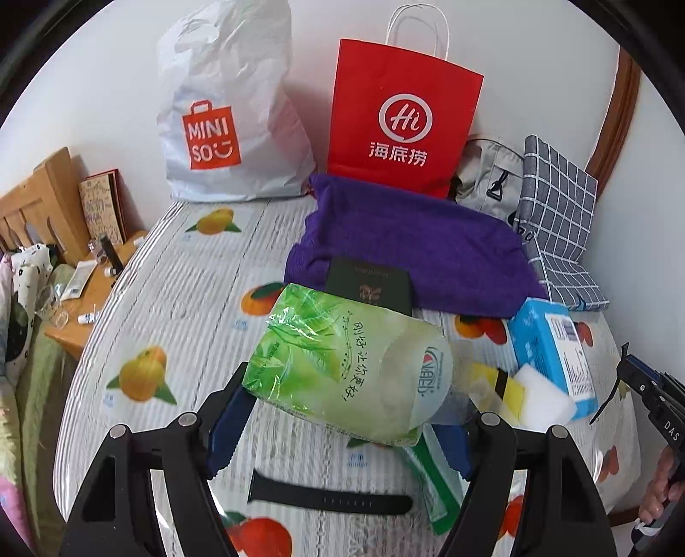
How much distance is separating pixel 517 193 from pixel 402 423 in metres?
0.513

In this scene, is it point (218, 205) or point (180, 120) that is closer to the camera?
point (180, 120)

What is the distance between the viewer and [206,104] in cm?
23.3

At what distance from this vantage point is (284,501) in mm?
161

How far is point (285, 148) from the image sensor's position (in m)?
0.327

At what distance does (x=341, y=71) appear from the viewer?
0.276m

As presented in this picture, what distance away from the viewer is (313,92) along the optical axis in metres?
0.378

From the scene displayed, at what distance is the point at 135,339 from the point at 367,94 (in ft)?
1.456

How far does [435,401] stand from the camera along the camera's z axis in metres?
0.068

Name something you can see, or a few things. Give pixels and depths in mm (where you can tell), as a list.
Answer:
- red paper bag [403,124]: 337 mm
- purple towel [410,253]: 355 mm
- white sponge [544,402]: 169 mm
- wooden bedside stand [100,287]
- white Miniso bag [223,111]: 243 mm
- green tissue pack [350,363]: 77 mm

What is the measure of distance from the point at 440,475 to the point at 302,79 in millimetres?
597

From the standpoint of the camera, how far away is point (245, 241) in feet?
1.094

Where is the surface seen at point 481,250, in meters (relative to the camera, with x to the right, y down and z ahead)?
(0.235, -0.079, 0.382)

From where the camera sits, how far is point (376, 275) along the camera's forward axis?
23.6 cm

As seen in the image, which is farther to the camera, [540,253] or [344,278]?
[540,253]

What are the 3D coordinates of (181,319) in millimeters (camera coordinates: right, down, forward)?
(-170, 24, 250)

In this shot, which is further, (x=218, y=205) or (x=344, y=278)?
(x=218, y=205)

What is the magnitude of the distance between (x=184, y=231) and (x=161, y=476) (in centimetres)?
32.1
